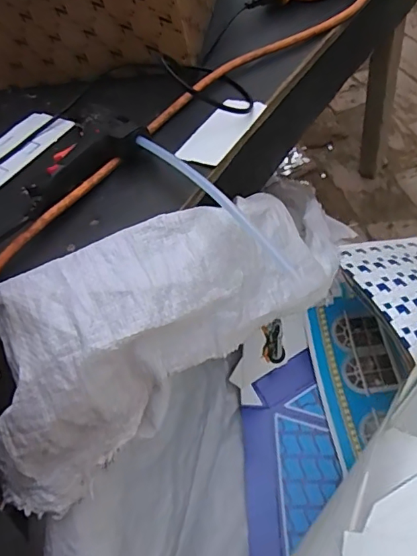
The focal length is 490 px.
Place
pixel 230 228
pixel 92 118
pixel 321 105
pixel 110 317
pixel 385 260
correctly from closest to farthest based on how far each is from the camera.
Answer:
1. pixel 110 317
2. pixel 230 228
3. pixel 92 118
4. pixel 321 105
5. pixel 385 260

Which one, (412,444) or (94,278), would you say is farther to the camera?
(412,444)

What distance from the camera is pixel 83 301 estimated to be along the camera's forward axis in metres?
0.319

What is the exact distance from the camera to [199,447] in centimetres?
63.4

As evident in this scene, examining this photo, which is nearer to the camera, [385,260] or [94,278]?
[94,278]

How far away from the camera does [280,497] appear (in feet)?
2.294

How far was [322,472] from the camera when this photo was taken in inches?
28.06

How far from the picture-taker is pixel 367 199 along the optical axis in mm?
984

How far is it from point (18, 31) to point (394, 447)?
539mm

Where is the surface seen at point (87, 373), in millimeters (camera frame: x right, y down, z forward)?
(-75, 57, 310)

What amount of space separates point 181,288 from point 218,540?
0.443 metres

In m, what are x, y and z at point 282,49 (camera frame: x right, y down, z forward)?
(0.075, -0.227, 0.458)

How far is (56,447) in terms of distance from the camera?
13.28 inches

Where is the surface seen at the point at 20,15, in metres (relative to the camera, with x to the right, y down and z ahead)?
(-0.184, -0.256, 0.427)

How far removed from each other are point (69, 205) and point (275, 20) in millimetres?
342

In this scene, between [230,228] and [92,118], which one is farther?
[92,118]

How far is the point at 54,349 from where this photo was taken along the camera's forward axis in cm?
31.3

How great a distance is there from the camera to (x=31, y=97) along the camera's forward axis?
0.505m

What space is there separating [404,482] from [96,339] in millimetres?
300

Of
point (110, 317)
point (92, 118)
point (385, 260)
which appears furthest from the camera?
point (385, 260)

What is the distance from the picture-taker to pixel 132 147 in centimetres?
38.7

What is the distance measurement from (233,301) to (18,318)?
0.480 feet

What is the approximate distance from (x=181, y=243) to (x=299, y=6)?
1.165 feet
